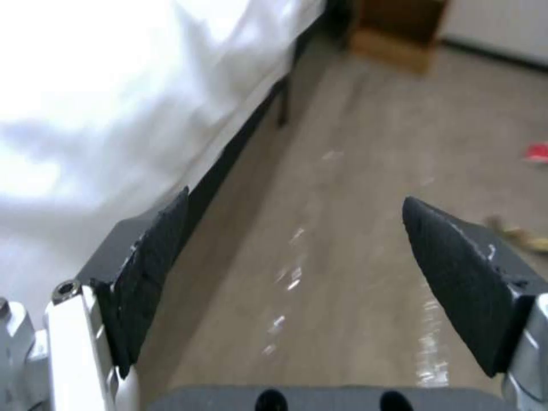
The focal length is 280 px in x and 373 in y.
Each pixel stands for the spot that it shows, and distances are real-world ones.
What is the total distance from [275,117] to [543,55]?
149.3cm

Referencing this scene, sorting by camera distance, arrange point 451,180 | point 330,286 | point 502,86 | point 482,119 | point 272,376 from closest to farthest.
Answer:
point 272,376
point 330,286
point 451,180
point 482,119
point 502,86

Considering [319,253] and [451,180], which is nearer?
[319,253]

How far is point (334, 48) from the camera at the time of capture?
1.531 m

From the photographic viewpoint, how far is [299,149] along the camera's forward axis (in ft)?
3.421

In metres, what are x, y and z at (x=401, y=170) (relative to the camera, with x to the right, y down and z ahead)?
(0.469, -0.093, 1.014)

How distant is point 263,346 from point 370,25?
149.4 centimetres

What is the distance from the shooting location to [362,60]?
4.842 ft

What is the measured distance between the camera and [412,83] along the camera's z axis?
4.511 ft

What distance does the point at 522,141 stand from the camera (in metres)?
1.174

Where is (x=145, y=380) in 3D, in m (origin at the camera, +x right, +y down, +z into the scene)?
(-0.274, 0.284, 0.595)

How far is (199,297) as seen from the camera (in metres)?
0.704

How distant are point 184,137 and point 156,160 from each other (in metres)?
0.048

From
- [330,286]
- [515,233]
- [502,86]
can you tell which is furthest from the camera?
[502,86]

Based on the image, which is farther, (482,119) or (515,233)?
(482,119)

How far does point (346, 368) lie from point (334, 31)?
148.7 centimetres

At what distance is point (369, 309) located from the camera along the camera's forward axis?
0.718m

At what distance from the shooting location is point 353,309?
0.716 meters

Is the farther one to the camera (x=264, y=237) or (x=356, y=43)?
(x=356, y=43)

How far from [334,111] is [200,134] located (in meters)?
0.908

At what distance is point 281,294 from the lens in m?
0.726

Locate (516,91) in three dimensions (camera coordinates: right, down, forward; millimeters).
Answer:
(1258, -440, 1414)

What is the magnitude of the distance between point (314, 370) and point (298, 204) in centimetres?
38.9
